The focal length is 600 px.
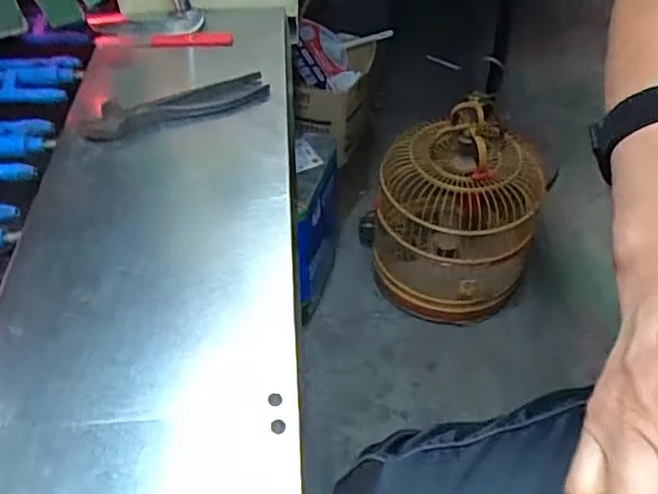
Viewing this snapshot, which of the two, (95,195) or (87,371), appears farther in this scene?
(95,195)

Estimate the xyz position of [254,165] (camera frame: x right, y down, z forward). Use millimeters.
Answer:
(-73, -79, 583)

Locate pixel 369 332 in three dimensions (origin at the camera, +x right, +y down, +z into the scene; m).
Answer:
(0.093, 0.198, 1.377)

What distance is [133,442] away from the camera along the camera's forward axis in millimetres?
383

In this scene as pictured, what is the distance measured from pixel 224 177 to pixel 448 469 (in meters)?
0.353

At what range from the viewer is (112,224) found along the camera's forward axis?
52.6cm

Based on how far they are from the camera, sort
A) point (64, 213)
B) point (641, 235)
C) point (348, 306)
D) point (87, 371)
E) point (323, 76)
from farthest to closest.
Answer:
point (323, 76)
point (348, 306)
point (64, 213)
point (87, 371)
point (641, 235)

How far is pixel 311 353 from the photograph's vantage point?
131.9 centimetres

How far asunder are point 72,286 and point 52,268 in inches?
1.07

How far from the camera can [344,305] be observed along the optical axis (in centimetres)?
142.4

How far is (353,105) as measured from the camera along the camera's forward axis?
1.418m

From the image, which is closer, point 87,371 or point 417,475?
point 417,475

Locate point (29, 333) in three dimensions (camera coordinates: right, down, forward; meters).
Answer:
(-0.220, 0.064, 0.440)

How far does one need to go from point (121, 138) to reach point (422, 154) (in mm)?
789

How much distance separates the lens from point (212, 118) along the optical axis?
645 millimetres

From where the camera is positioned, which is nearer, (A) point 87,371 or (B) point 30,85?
(A) point 87,371

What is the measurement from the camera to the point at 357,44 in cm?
152.1

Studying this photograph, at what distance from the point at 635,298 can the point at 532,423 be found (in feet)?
0.385

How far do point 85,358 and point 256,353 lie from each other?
12.3 cm

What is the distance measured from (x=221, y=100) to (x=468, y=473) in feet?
1.577

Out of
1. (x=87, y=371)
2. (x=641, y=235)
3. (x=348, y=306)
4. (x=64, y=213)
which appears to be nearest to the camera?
(x=641, y=235)

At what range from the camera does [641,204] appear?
273 millimetres

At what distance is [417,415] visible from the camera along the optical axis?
1.222 metres
